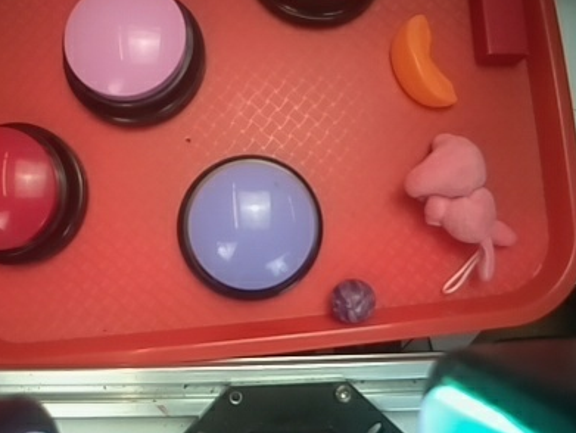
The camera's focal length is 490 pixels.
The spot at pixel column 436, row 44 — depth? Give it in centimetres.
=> 32.2 cm
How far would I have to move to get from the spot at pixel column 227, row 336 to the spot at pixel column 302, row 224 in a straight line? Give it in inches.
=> 3.1 in
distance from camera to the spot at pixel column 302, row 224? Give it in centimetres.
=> 27.4 cm
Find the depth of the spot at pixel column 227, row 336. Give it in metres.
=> 0.282 m
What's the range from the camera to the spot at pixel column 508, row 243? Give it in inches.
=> 12.0 in
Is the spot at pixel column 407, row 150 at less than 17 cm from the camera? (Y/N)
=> N
